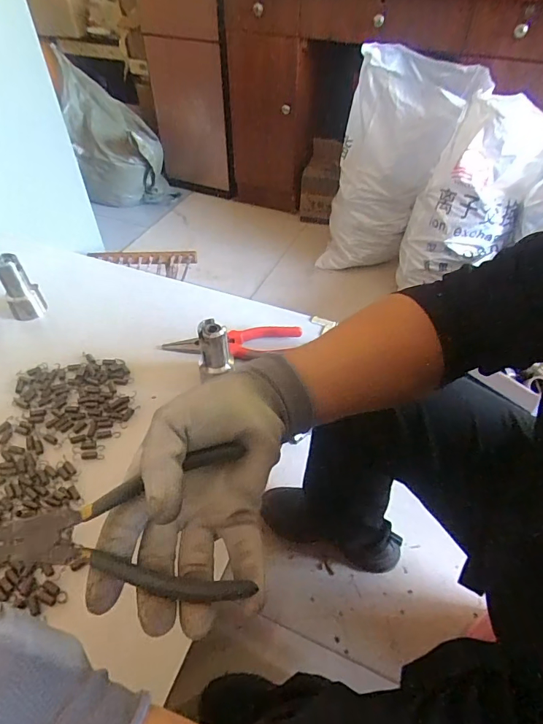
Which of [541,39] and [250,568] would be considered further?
[541,39]

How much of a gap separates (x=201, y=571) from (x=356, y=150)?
46.23 inches

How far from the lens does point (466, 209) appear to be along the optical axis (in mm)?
996

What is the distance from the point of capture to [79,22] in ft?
5.358

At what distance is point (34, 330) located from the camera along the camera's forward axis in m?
0.663

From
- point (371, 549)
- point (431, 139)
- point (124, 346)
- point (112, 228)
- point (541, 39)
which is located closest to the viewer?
point (124, 346)

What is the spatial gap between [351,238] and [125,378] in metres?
0.971

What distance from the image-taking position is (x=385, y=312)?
37.4 cm

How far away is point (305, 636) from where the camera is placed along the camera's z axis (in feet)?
2.504

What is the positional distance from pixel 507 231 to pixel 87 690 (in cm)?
111.5

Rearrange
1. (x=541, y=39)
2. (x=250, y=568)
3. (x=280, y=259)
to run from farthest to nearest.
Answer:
(x=280, y=259) > (x=541, y=39) > (x=250, y=568)

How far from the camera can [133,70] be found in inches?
67.63

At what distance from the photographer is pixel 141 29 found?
58.90 inches

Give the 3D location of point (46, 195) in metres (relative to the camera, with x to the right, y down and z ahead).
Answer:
(-0.659, -0.488, 1.271)

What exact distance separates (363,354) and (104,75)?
6.500 ft

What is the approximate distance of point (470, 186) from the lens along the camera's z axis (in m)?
0.968

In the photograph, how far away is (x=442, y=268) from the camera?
44.44 inches

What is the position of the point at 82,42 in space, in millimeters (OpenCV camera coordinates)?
(-749, -1267, 1724)

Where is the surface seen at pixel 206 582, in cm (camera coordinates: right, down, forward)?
(-3.7, 12.4, 24.4)

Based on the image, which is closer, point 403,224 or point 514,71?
point 514,71

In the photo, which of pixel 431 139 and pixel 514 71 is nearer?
pixel 514 71

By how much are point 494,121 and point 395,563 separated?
0.894m

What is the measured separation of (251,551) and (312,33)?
1.308 meters
